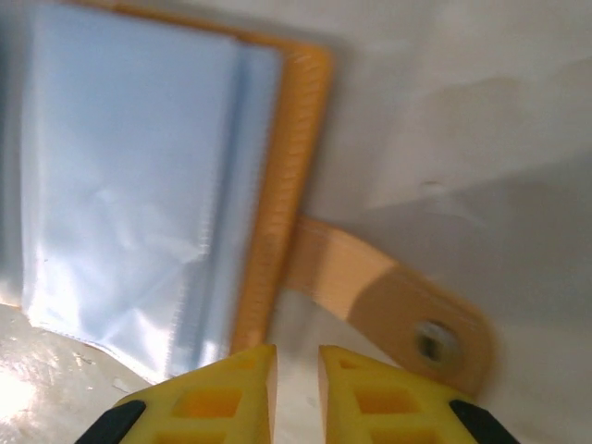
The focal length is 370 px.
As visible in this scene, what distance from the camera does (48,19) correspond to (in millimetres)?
96

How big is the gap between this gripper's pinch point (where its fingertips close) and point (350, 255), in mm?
31

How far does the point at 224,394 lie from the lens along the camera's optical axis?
71 millimetres

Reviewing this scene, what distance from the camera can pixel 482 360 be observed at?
3.61 inches

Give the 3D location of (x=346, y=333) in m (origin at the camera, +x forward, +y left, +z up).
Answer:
(0.102, -0.014, -0.030)

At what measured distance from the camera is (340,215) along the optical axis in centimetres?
9.8

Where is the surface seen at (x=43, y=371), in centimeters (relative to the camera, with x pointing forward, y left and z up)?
(13.9, 9.7, -5.6)

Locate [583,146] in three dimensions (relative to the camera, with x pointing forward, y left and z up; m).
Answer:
(0.081, -0.064, 0.018)

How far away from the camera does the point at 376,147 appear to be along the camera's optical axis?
0.09m

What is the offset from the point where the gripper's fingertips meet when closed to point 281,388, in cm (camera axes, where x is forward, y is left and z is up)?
(1.9, 0.5, -1.5)

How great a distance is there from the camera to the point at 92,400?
0.14 meters

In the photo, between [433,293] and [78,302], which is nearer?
[433,293]

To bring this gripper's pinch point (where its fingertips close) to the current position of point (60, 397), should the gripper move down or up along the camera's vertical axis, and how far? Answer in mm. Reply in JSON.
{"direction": "down", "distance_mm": 31}

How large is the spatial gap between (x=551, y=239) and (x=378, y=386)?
0.180 ft

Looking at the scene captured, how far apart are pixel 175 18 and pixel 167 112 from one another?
29 mm

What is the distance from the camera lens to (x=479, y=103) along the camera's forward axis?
0.277 feet

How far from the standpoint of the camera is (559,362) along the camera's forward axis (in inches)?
3.53

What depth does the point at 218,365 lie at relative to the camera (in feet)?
0.25

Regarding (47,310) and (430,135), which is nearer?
(430,135)

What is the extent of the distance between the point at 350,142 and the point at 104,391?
0.12 m

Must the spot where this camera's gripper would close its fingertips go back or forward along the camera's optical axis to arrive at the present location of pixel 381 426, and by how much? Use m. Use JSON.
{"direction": "back", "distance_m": 0.036}

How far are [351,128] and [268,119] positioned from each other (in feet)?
0.07

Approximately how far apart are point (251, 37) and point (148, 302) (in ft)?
0.26
